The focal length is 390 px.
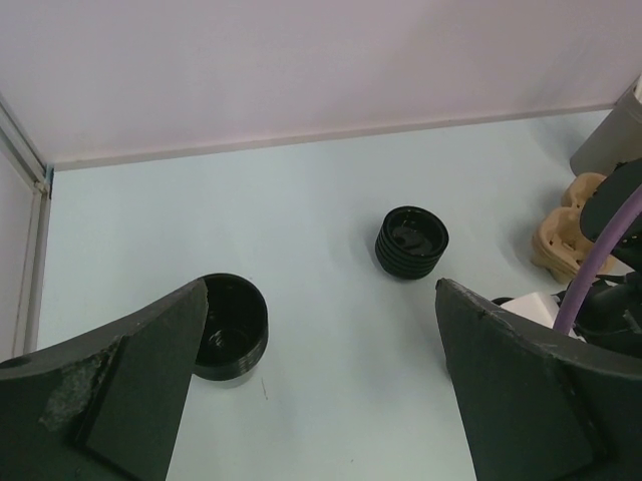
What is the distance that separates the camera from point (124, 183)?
58.8 cm

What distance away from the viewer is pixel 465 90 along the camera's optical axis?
2.390ft

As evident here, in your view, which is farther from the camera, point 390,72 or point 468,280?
point 390,72

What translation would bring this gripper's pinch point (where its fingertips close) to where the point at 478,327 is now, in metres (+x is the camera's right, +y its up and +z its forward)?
(0.045, -0.006, -0.041)

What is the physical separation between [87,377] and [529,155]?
2.660 ft

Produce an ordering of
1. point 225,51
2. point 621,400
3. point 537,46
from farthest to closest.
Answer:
point 537,46 → point 225,51 → point 621,400

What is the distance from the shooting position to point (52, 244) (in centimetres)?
52.0

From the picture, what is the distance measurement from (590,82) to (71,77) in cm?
94.6

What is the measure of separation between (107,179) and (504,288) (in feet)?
2.000

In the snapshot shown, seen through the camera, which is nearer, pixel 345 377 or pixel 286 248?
pixel 345 377

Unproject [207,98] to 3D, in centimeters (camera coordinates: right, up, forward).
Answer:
(-17.6, 21.7, 58.4)

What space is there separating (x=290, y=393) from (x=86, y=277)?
0.300 metres

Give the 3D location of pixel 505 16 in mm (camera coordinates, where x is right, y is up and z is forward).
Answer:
(288, 362, 618)

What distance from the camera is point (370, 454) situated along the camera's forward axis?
0.426 metres

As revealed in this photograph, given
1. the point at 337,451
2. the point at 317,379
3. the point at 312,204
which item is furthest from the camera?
the point at 312,204

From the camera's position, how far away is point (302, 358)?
47.5cm

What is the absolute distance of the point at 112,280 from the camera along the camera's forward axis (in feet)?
1.644

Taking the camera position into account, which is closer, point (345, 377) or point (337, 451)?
point (337, 451)

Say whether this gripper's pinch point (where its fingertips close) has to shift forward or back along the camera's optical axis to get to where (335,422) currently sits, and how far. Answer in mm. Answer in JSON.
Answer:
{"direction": "forward", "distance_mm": 291}

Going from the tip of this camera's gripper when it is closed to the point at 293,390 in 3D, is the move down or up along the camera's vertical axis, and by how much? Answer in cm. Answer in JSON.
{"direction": "down", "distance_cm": 15.3}

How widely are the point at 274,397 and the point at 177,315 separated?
1.189ft

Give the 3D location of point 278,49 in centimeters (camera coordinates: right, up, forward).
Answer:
(-6.5, 27.6, 55.4)

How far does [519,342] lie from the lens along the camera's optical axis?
86 millimetres

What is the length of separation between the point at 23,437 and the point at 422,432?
456 millimetres

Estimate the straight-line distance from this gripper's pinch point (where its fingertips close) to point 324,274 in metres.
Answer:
0.393

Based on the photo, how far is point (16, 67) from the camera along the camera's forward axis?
0.473 metres

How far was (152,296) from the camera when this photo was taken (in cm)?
49.5
